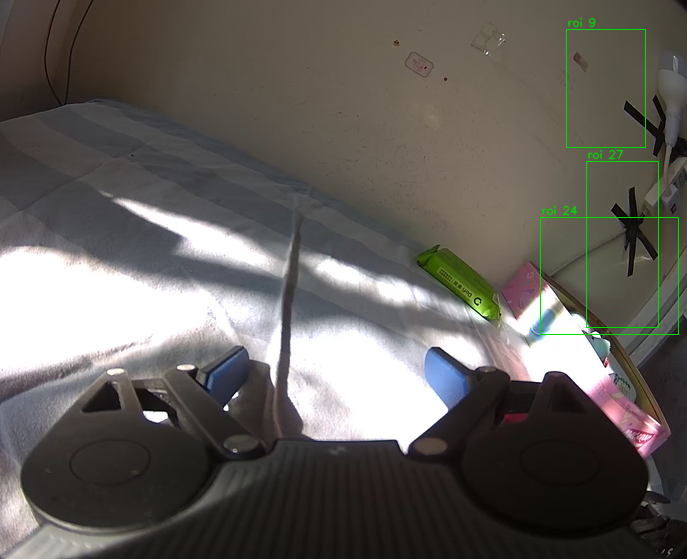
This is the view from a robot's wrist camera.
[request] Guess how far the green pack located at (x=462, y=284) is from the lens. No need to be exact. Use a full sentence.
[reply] The distance from the camera to the green pack located at (x=462, y=284) comes out to 14 inches.
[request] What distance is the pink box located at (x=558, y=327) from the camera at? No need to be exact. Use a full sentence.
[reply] Seen from the camera, the pink box located at (x=558, y=327) lies at a depth of 13 inches.
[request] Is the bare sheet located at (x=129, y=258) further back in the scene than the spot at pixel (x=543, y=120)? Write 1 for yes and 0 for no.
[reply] 0
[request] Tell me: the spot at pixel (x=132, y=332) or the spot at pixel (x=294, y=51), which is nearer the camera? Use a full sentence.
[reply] Measured from the camera, the closer of the spot at pixel (x=132, y=332) and the spot at pixel (x=294, y=51) is the spot at pixel (x=132, y=332).
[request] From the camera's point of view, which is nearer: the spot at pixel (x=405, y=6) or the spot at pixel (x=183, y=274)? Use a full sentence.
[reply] Depth-wise, of the spot at pixel (x=405, y=6) and the spot at pixel (x=183, y=274), the nearer is the spot at pixel (x=183, y=274).
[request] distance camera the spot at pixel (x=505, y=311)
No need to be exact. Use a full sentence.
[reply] From where the picture was taken, the spot at pixel (x=505, y=311) is about 16 inches away.
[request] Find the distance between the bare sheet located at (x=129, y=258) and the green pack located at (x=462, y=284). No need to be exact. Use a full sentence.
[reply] A string stretched from the bare sheet located at (x=129, y=258) to the green pack located at (x=462, y=284) would measure 13 inches.
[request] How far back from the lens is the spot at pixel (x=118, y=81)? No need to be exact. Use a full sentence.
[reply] The spot at pixel (x=118, y=81) sits 13 inches from the camera.
